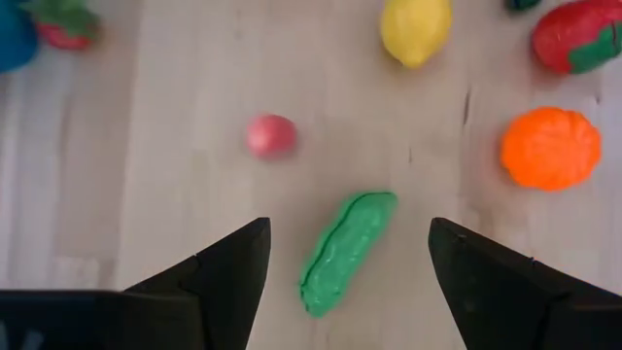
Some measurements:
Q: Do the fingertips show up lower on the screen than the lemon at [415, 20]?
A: Yes.
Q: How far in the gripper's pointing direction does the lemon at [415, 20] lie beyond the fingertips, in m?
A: 0.11 metres.
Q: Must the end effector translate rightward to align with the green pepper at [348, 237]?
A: Yes
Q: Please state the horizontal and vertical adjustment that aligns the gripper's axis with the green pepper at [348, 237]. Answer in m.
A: It's 0.01 metres right and 0.04 metres down in the gripper's frame.
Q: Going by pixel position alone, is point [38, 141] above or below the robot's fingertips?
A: In the image, point [38, 141] is above the robot's fingertips.
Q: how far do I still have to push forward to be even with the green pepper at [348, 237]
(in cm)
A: That'd be 7 centimetres.
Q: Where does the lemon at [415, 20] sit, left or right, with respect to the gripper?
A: Right.
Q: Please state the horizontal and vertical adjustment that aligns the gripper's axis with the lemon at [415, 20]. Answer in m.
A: To center the lemon at [415, 20] on the tool axis, the gripper moves 0.05 metres right and 0.08 metres up.
